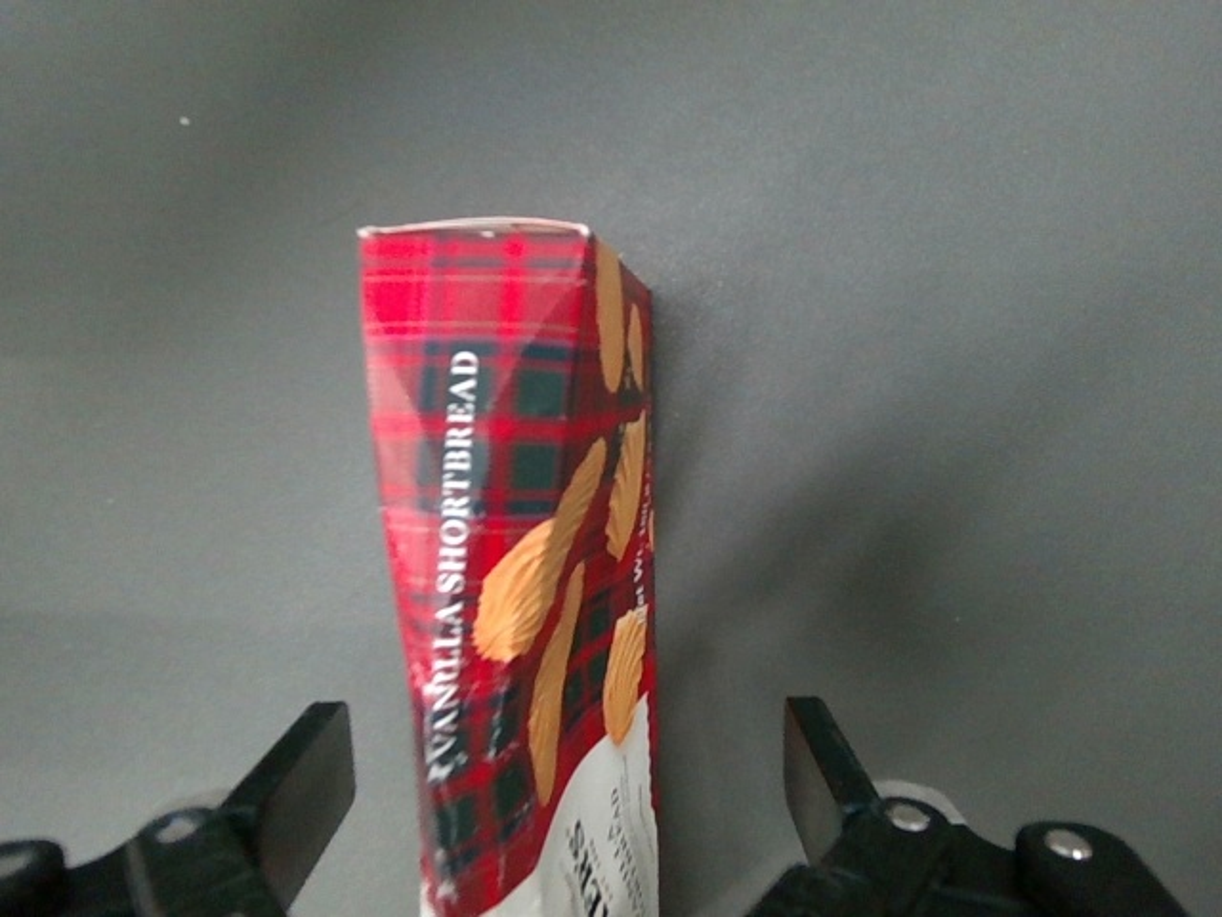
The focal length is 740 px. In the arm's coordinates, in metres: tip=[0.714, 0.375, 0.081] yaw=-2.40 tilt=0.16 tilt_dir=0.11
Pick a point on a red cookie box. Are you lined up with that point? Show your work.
Red cookie box: pixel (526, 575)
Going straight down, the gripper lands at: (561, 705)
Gap right in the image ~ 0.000 m
Gap up in the image ~ 0.035 m
Image right, in the arm's axes = (cos(yaw), sin(yaw)) = (cos(-2.40), sin(-2.40)) = (-0.737, -0.675)
Image up, in the arm's axes = (-sin(yaw), cos(yaw)) = (0.675, -0.737)
Move = gap right * image right + gap up * image up = 0.000 * (-0.737, -0.675) + 0.035 * (0.675, -0.737) = (0.024, -0.026) m
Target = tip + move = (0.714, 0.375) + (0.024, -0.026) = (0.738, 0.349) m
Distance to move = sqrt(0.024**2 + (-0.026)**2) = 0.035 m
Lined up (within 0.02 m)? 0.035 >= 0.02, so no
